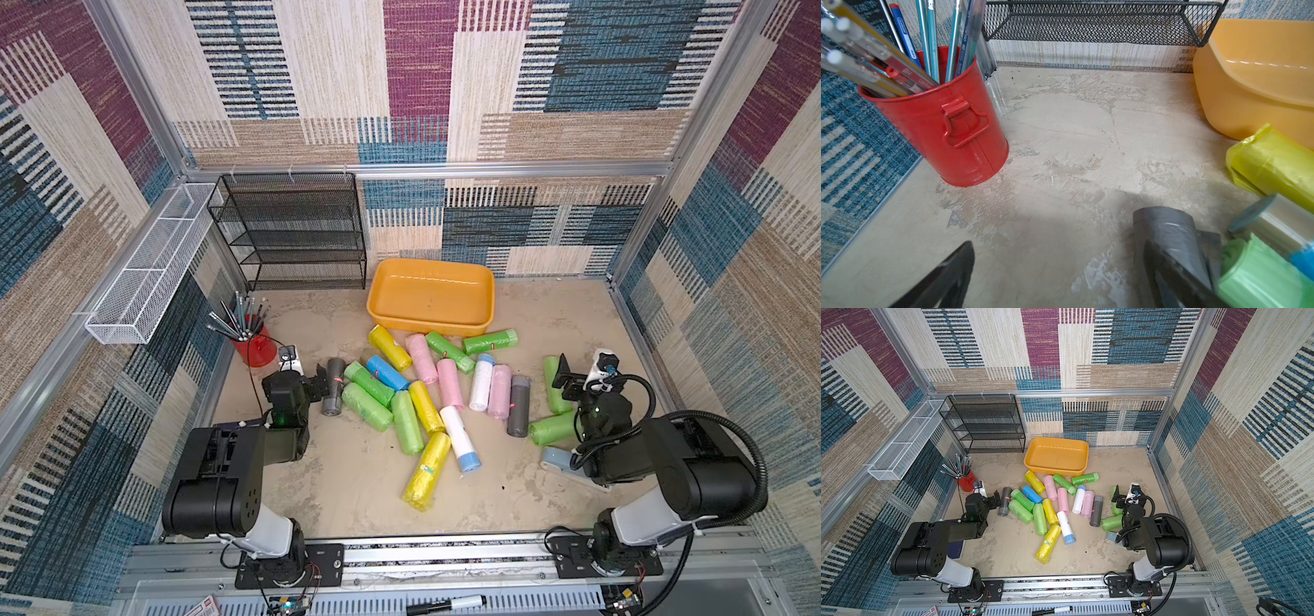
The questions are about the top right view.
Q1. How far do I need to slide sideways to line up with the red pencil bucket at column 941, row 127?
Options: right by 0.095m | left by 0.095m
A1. left by 0.095m

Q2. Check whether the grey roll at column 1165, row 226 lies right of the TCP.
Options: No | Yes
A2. Yes

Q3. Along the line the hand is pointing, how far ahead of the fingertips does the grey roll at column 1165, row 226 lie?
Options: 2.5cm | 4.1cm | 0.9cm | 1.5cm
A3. 2.5cm

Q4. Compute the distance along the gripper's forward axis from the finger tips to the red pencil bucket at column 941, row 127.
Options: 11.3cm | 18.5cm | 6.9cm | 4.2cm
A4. 6.9cm

